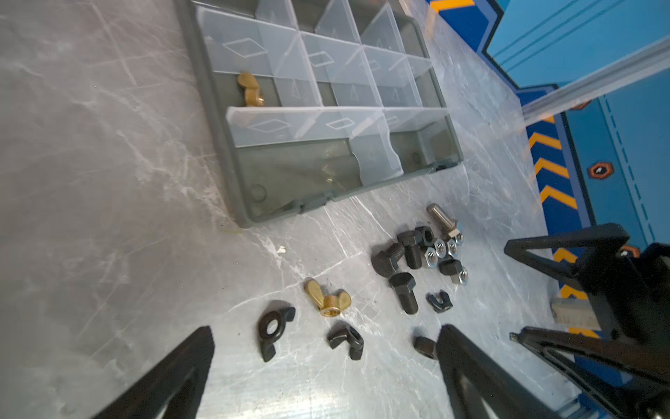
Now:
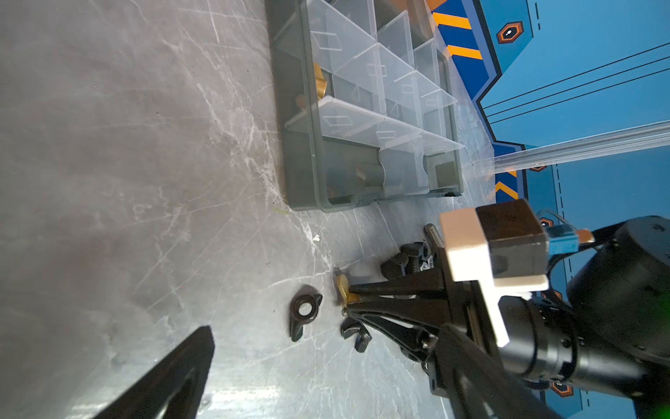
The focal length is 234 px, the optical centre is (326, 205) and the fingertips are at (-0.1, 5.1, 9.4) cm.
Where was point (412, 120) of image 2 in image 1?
[371, 99]
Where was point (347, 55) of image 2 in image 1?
[276, 55]
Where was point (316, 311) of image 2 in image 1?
[282, 327]
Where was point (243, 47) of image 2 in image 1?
[164, 81]
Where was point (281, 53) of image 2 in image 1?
[199, 76]
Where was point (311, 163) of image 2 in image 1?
[230, 180]
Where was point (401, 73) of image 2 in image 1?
[349, 54]
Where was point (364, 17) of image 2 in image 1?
[283, 10]
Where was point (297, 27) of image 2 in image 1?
[197, 48]
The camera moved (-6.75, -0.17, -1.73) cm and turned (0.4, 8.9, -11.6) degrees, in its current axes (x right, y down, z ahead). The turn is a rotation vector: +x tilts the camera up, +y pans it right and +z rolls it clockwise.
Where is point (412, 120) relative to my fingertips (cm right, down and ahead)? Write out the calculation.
In image 1: (371, 99)
Lens distortion: small
With the camera's turn undone = (371, 99) rotated by (-0.4, -8.9, 11.6) degrees = (354, 111)
Disparity in x = 354 - 412 = -58 px
Pixels from centre = 354 - 326 = 28 px
Depth = (focal length × move right - pixels from centre × move ahead) / disparity = (234 × (-6.75) - 28 × (-1.73)) / (-58) = (-1579.5 - (-48.44)) / (-58) = -1531.06 / (-58) = 26.4 cm
Right of the camera ≈ 9.8 cm
Down from the camera ≈ -9.0 cm
Offset = (right, down, depth) - fingertips = (9.8, -9.0, 26.4) - (-0.1, 5.1, 9.4) = (9.9, -14.1, 17.0) cm
Is that point where the fingertips would close? no
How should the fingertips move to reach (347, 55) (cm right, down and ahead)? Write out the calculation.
In image 1: (276, 55)
Lens distortion: small
With the camera's turn undone = (276, 55) rotated by (-0.4, -8.9, 11.6) degrees = (270, 41)
Disparity in x = 270 - 347 = -77 px
Pixels from centre = 270 - 326 = -56 px
Depth = (focal length × move right - pixels from centre × move ahead) / disparity = (234 × (-6.75) - (-56) × (-1.73)) / (-77) = (-1579.5 - 96.88) / (-77) = -1676.38 / (-77) = 21.8 cm
Right of the camera ≈ 1.9 cm
Down from the camera ≈ -13.0 cm
Offset = (right, down, depth) - fingertips = (1.9, -13.0, 21.8) - (-0.1, 5.1, 9.4) = (2.0, -18.1, 12.4) cm
Is that point where the fingertips would close? no
